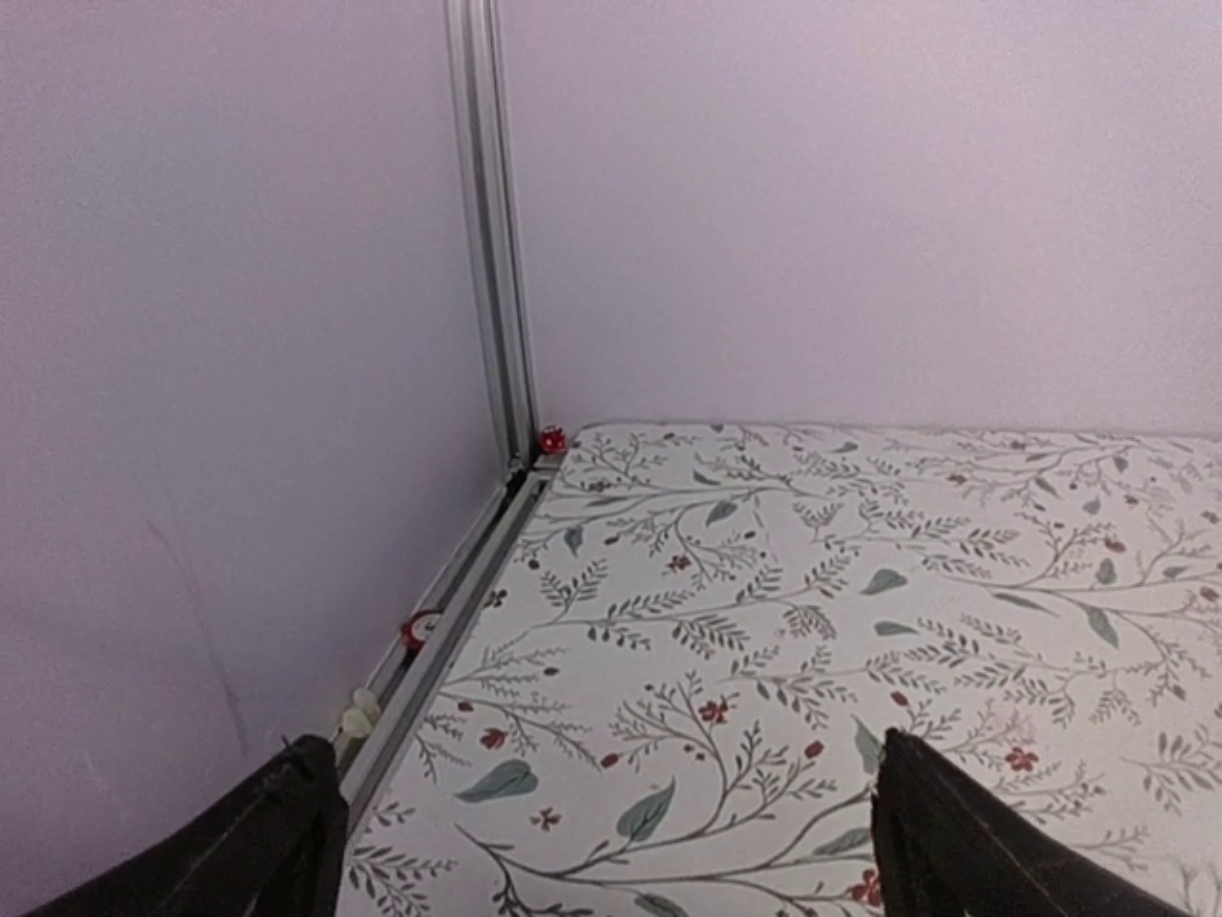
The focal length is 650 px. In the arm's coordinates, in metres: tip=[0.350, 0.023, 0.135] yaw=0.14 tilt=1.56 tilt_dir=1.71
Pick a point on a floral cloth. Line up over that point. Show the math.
Floral cloth: at (722, 602)
Spot straight below the gripper: below the picture
Error right in the picture ≈ 0.051 m
Error up in the picture ≈ 0.206 m
Picture right, in the arm's axes = (cos(yaw), sin(yaw)) = (cos(0.14), sin(0.14)) = (0.990, 0.140)
Picture up, in the arm's axes = (-sin(yaw), cos(yaw)) = (-0.140, 0.990)
Move = error right × picture right + error up × picture up = 0.051 × (0.990, 0.140) + 0.206 × (-0.140, 0.990) = (0.022, 0.211) m
Goal = tip + move = (0.350, 0.023) + (0.022, 0.211) = (0.372, 0.234) m
Length of the move = √(0.022² + 0.211²) = 0.212 m
Lined up already (within 0.02 m)? 0.212 ≥ 0.02, so no
